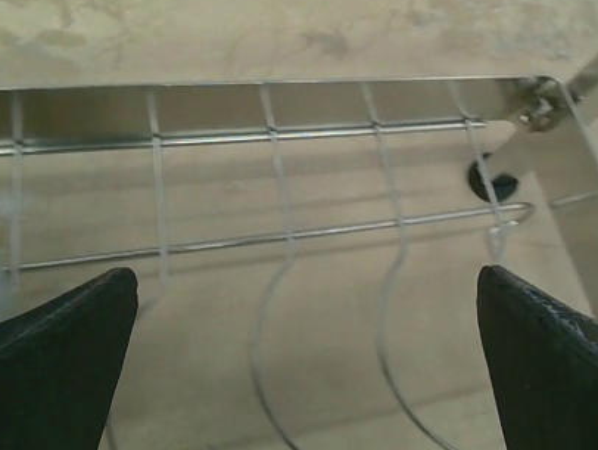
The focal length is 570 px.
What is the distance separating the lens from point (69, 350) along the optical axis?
0.115m

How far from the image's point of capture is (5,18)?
0.240 m

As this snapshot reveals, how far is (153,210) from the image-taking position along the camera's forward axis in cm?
22.3

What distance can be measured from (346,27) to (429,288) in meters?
0.136

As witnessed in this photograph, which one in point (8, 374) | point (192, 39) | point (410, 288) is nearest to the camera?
point (8, 374)

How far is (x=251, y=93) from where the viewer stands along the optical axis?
0.177 metres

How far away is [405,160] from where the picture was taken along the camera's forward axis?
0.847 feet

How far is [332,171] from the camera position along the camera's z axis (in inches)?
9.73

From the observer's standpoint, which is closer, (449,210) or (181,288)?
(181,288)

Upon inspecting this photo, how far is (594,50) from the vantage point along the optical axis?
12.54 inches

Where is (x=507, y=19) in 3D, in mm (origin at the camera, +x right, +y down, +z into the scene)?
(118, -116, 310)

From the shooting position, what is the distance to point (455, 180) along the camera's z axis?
260 mm

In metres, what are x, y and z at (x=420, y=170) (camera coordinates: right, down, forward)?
(0.055, -0.025, 0.258)

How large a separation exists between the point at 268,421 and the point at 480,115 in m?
0.134

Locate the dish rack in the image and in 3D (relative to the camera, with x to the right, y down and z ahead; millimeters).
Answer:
(374,225), at (32, 0, 242)

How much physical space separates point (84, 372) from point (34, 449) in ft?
0.067

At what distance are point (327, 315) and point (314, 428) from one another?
0.041 metres

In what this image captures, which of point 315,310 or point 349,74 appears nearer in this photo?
point 315,310
